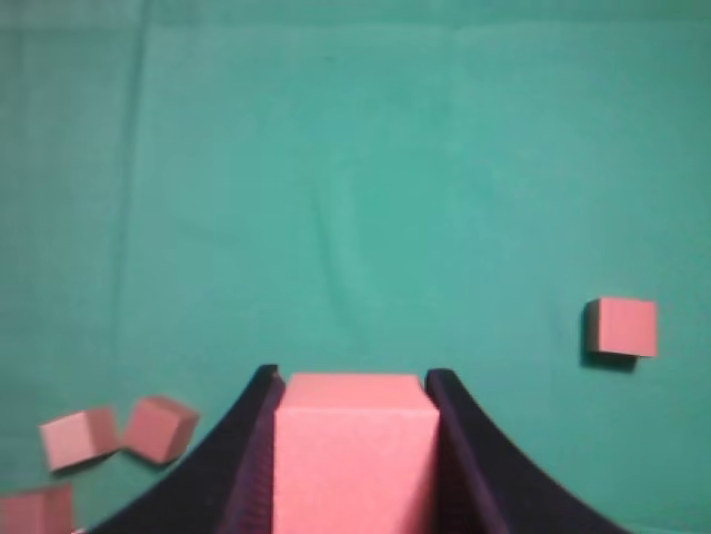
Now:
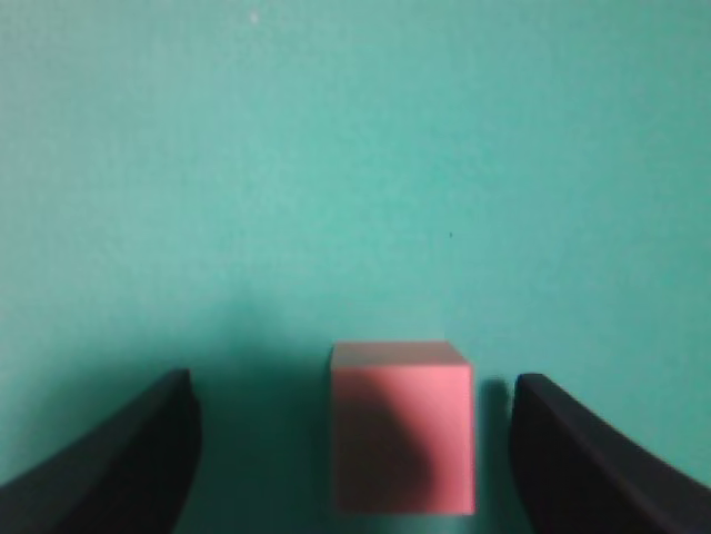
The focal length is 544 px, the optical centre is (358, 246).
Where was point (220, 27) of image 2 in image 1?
[545, 175]
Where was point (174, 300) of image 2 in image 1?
[516, 279]
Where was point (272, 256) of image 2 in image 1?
[560, 265]
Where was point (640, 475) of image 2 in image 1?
on the gripper
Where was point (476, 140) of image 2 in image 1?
[653, 227]
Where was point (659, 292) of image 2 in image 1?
out of view
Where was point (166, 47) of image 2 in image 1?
[522, 181]
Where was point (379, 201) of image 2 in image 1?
[609, 248]
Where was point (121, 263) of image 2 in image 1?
[496, 262]
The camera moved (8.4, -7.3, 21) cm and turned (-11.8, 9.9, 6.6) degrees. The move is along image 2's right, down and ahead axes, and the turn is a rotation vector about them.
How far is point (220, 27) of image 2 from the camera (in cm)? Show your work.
Same point in image 1: (545, 175)
Lens distortion: small
Corrected for the turn = (545, 175) rotated by (11.8, -9.9, -6.6) degrees = (436, 46)
Disparity in x = 436 - 220 = 216 px
Pixels from centre = 436 - 358 = 78 px
Depth = (focal length * move right - pixels from centre * move ahead) / disparity = (544 * 8.4 - 78 * 21) / 216 = (4569.6 - 1638) / 216 = 2931.6 / 216 = 13.6 cm
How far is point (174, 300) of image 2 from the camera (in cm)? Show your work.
Same point in image 1: (516, 279)
Lens distortion: small
Corrected for the turn = (516, 279) rotated by (11.8, -9.9, -6.6) degrees = (415, 154)
Disparity in x = 415 - 174 = 241 px
Pixels from centre = 415 - 358 = 57 px
Depth = (focal length * move right - pixels from centre * move ahead) / disparity = (544 * 8.4 - 57 * 21) / 241 = (4569.6 - 1197) / 241 = 3372.6 / 241 = 14.0 cm
